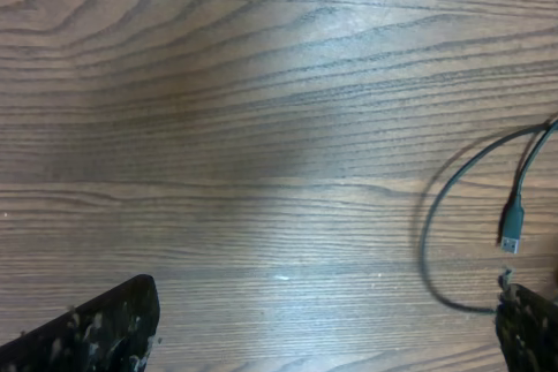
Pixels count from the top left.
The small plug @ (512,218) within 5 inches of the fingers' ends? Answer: no
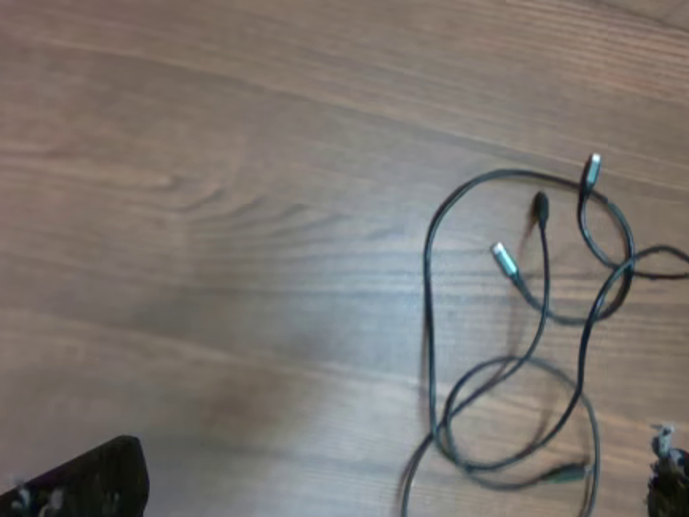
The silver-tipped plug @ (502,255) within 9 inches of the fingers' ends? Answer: no
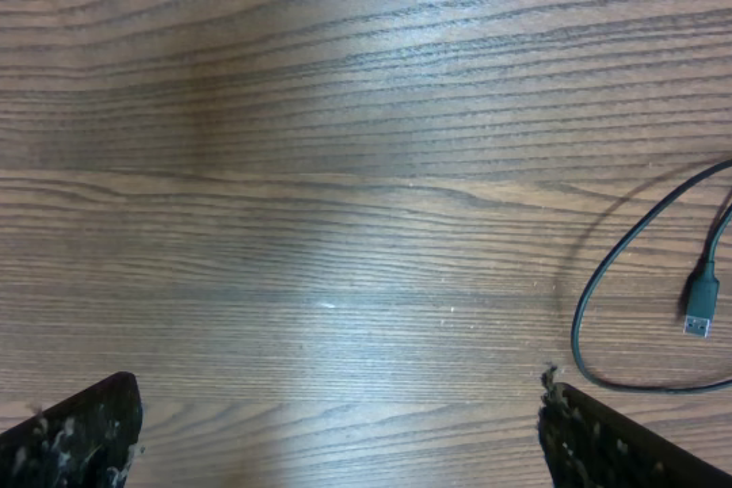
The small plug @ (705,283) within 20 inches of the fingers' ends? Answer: yes
